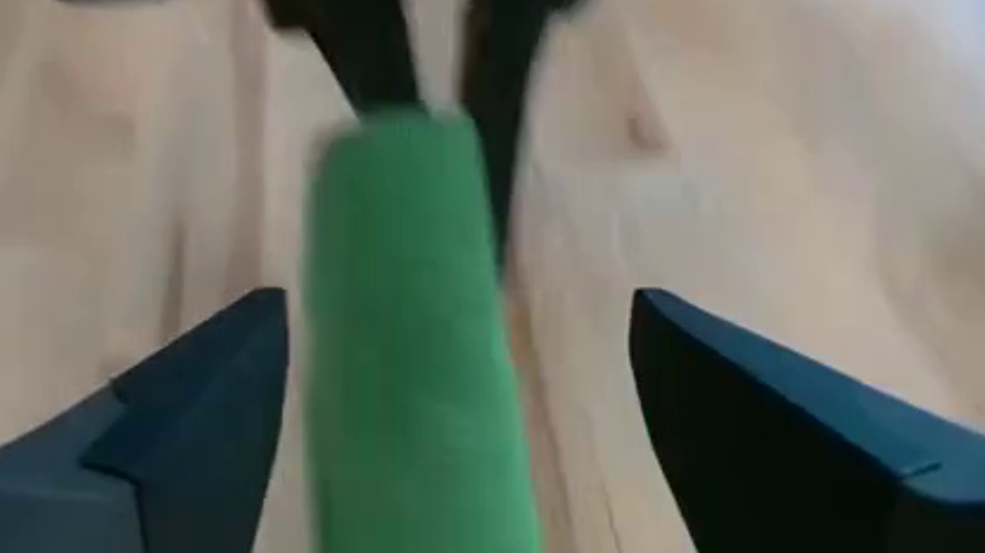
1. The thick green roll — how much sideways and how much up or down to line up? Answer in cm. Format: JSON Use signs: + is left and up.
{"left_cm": 0.5, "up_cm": -4.0}
